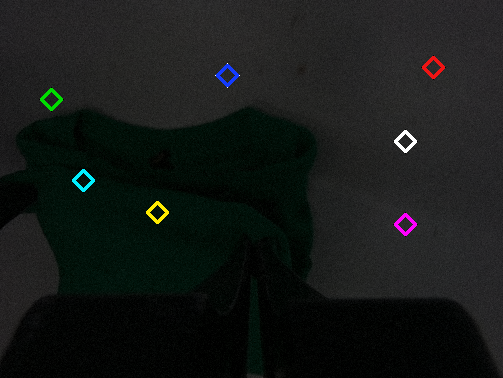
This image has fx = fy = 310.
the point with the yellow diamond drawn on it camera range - 18.3 centimetres
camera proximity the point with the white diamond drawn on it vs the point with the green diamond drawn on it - the point with the white diamond drawn on it
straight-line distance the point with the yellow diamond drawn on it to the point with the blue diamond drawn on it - 9.3 centimetres
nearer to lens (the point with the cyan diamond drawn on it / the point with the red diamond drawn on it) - the point with the red diamond drawn on it
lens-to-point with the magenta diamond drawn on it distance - 19.6 centimetres
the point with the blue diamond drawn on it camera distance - 18.9 centimetres
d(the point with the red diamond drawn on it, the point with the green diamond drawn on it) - 25.6 centimetres
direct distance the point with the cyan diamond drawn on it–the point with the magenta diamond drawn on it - 21.3 centimetres
